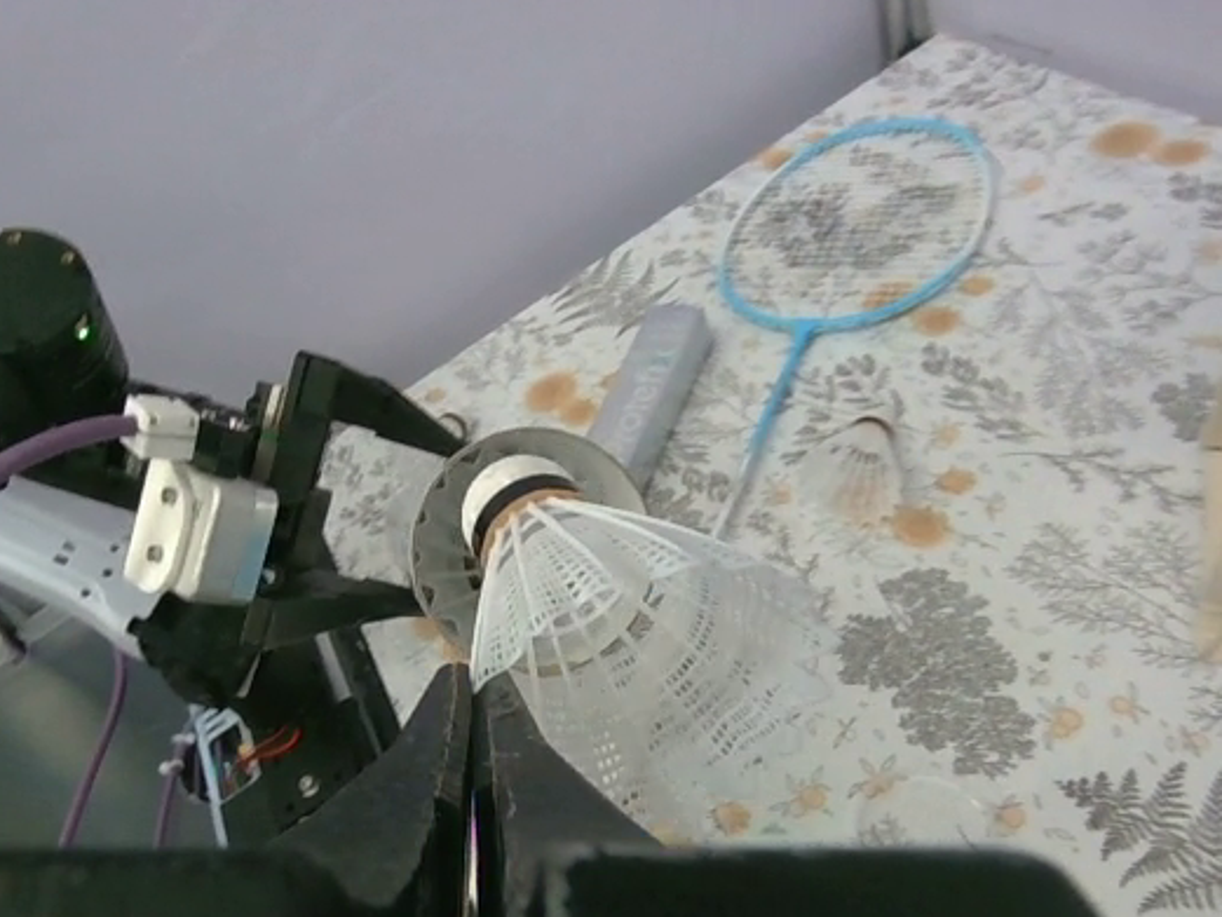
Input: The white shuttlecock at 854,472: how wide? A rough figure will do.
Output: Roughly 6 centimetres.
Input: How far away from the viewer does the white shuttlecock at 854,472 sit? A rough figure will do.
Output: Roughly 60 centimetres.
Input: What's the depth to the racket handle at 803,334? A rough figure will do.
Output: Roughly 67 centimetres.
Input: Can you tell how far the fern-print cloth is from the camera? A rough figure will do.
Output: Roughly 48 centimetres.
